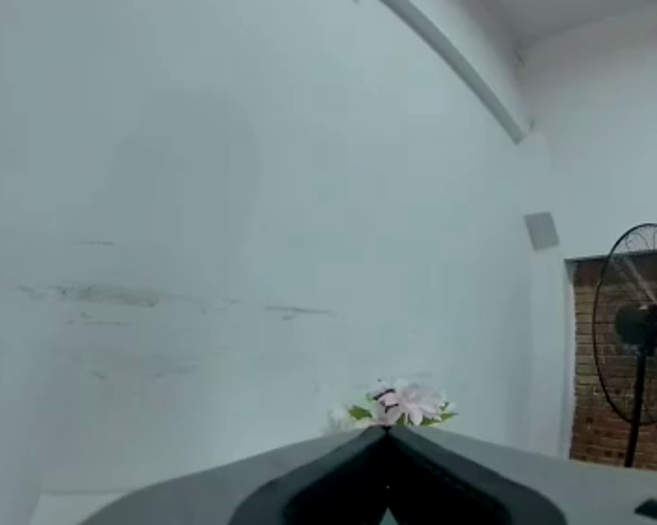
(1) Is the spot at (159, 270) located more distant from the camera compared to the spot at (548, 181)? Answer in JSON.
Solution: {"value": false}
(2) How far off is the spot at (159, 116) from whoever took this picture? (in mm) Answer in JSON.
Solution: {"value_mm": 417}
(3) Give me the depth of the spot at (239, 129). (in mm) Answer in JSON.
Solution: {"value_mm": 491}
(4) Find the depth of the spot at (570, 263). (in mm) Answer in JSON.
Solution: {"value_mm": 1219}
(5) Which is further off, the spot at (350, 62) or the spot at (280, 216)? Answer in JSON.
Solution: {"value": "spot at (350, 62)"}
